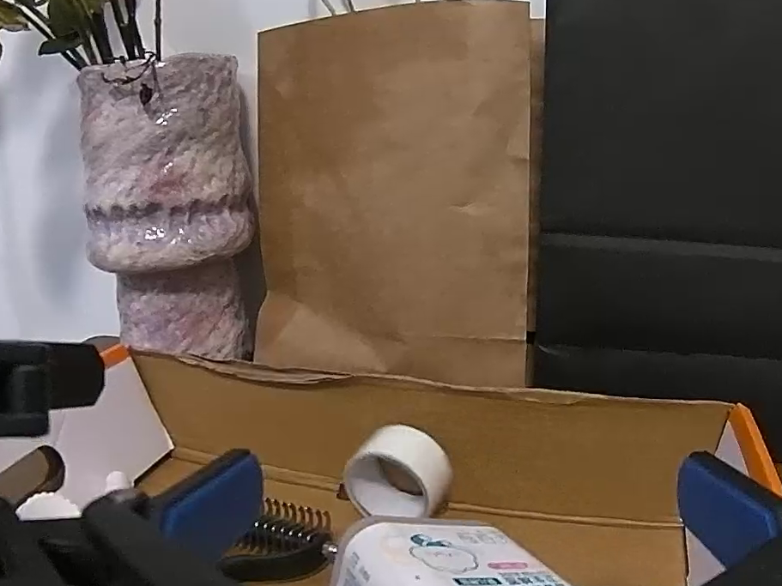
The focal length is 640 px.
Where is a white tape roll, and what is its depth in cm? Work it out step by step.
Position in the image: (396, 474)
Edges: (346, 467), (451, 474)
Span in the image = √((451 − 346)² + (474 − 467)²) = 105 px
Actual span ≈ 5.0 cm
Distance = focal length × actual span / span in the image = 640 × 5.0 / 105 = 30.5 cm
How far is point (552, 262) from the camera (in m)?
0.346
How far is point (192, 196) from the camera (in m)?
0.397
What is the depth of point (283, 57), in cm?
42.0
